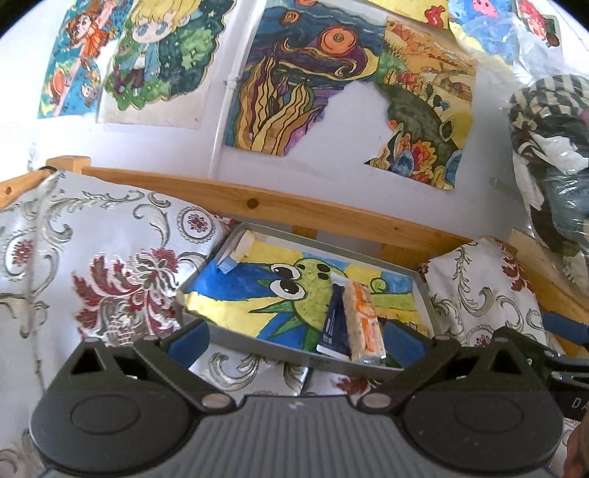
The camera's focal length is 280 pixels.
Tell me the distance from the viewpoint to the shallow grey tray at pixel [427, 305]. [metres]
0.428

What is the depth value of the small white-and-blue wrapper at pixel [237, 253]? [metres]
0.452

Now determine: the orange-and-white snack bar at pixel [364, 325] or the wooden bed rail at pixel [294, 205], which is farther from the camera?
wooden bed rail

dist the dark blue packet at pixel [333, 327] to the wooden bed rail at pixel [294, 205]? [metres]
0.237

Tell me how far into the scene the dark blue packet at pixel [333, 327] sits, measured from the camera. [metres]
0.364

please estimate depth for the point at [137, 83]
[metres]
0.417

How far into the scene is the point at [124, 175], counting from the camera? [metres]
0.430

